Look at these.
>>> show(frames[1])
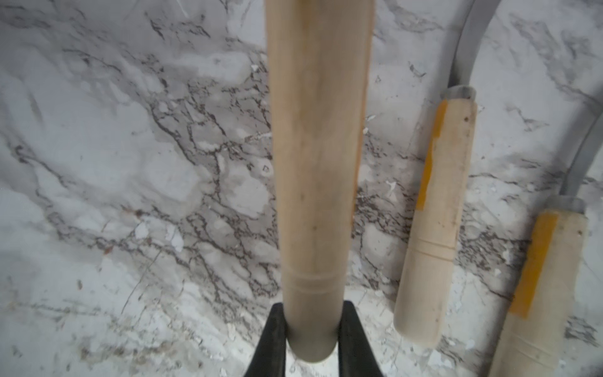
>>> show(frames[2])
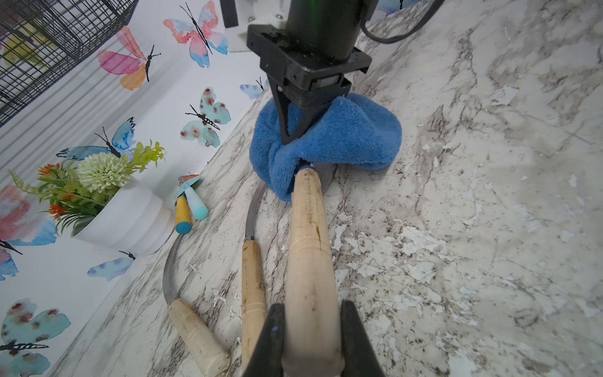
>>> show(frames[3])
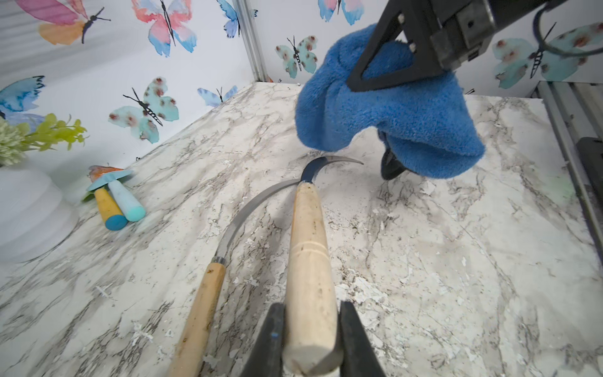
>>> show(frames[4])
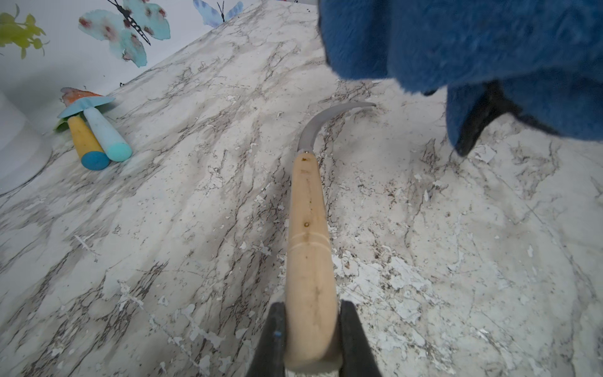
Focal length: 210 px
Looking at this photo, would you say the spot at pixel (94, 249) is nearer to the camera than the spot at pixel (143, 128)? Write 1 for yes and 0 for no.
1
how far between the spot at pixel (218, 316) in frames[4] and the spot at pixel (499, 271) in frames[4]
222 mm.
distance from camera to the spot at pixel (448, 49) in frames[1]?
140 mm.
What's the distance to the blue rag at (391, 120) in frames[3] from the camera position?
175 mm.
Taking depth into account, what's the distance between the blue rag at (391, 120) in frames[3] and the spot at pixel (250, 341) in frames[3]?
224 mm.
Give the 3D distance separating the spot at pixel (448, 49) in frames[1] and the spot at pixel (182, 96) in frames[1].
170 mm.
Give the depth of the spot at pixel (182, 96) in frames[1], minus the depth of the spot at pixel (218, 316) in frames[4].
-43 mm.
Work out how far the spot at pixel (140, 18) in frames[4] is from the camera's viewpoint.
391 mm.
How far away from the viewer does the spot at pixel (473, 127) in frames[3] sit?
168 mm.
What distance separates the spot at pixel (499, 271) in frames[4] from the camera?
166 mm.
